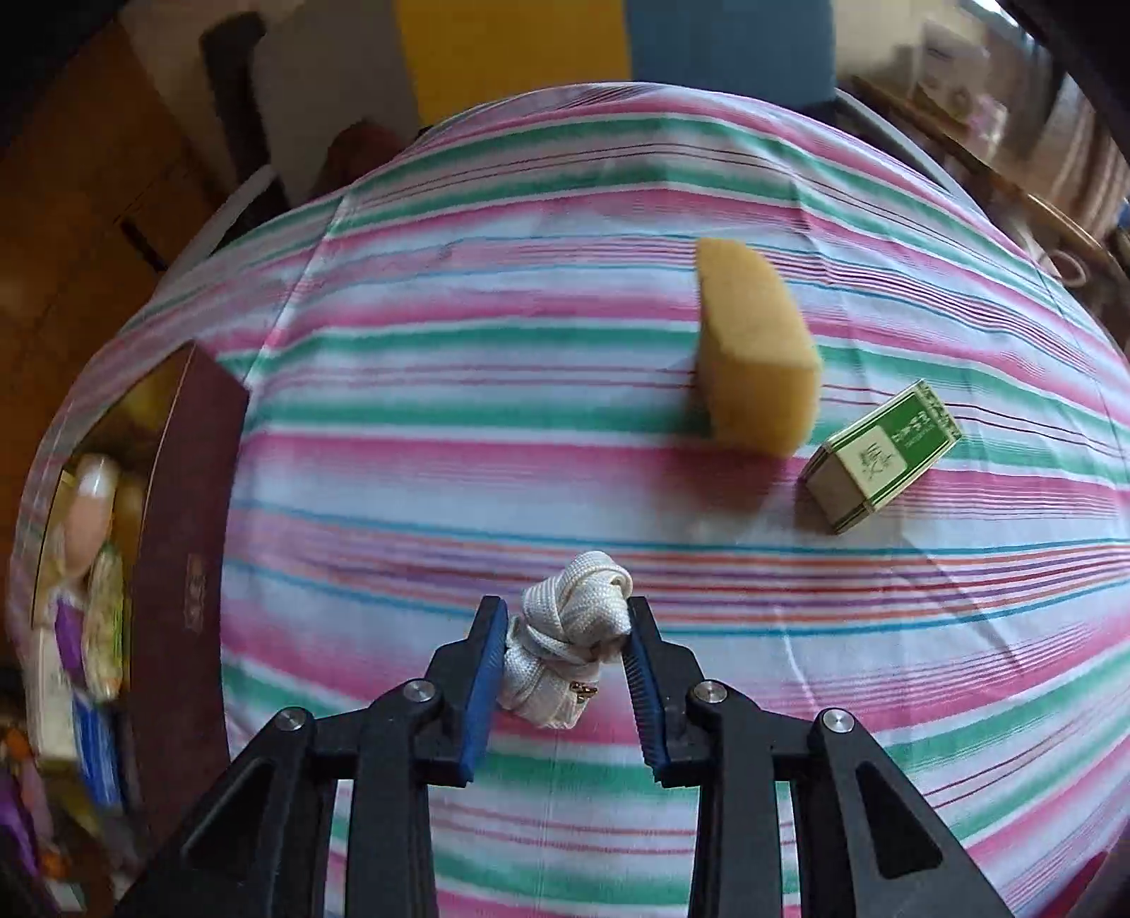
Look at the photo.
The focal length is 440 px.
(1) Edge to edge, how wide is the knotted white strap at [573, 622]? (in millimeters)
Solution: ~29 mm.
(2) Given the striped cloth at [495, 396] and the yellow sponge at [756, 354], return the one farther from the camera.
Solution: The striped cloth.
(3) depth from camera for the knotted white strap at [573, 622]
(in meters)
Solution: ~0.110 m.
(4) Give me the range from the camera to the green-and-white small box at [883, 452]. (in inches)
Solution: ~4.8 in.
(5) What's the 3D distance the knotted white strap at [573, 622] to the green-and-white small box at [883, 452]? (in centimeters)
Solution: ~12.0 cm.
